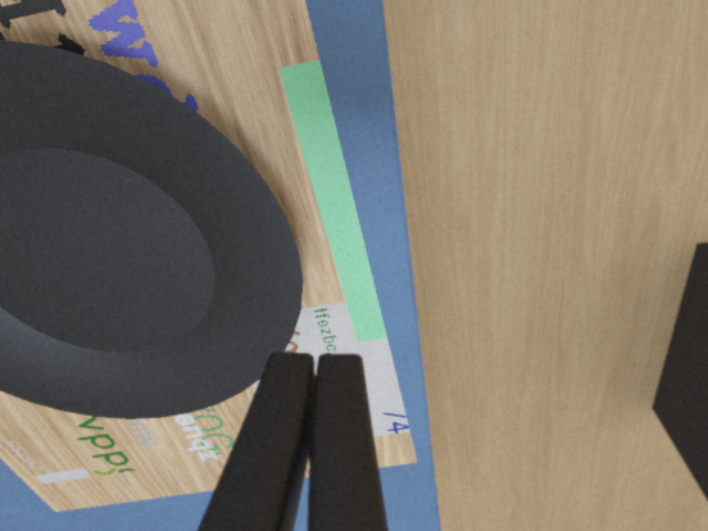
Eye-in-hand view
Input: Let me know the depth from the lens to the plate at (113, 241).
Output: It's about 24.1 cm away.
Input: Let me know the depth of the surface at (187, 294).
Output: It's about 25.9 cm away.
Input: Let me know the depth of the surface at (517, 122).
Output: It's about 111.9 cm away.
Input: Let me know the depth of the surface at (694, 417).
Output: It's about 142.5 cm away.
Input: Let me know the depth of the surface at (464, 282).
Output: It's about 138.8 cm away.
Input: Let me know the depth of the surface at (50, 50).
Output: It's about 18.2 cm away.
